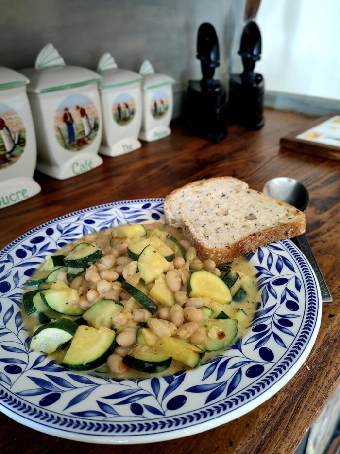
[INFO] camera-to-metal spoon at (x=300, y=203) distance: 58 centimetres
[INFO] the metal spoon at (x=300, y=203) measured width: 4 centimetres
